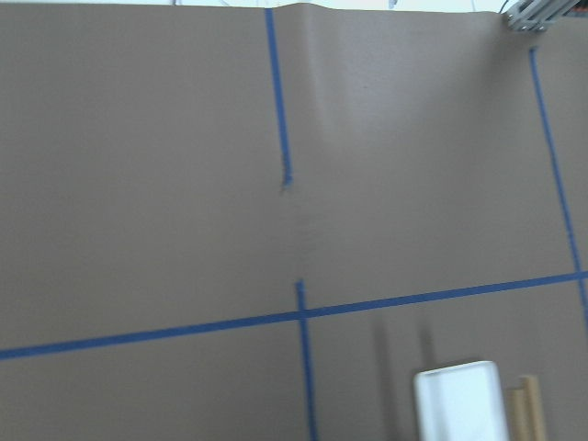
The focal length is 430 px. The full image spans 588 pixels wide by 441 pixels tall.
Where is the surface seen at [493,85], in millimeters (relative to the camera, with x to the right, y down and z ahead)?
(291, -201, 624)

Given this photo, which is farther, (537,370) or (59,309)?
(537,370)

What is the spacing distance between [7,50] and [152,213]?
24.8 centimetres

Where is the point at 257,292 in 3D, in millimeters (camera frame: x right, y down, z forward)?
(-43, 81, 495)

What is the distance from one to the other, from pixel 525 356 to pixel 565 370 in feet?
0.21

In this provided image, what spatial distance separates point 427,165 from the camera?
0.58 m

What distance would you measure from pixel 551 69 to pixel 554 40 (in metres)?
0.05

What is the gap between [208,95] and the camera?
526 mm

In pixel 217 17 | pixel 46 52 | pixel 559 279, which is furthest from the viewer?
pixel 559 279

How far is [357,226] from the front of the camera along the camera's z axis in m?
0.54

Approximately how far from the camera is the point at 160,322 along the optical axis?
0.47 m

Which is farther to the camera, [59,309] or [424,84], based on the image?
[424,84]

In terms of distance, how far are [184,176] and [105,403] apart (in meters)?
0.26

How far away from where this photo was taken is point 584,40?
2.232ft

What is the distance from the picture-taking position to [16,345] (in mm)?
432

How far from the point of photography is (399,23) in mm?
608

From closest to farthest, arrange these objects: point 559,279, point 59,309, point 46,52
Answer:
point 59,309, point 46,52, point 559,279

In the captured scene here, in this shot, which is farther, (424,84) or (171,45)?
(424,84)

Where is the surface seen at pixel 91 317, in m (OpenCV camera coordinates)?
(-0.215, 0.100, 0.452)

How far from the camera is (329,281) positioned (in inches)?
20.33

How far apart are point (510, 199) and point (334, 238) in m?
0.26

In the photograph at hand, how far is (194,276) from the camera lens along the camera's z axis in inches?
19.00

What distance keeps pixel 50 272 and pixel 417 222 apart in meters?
0.43
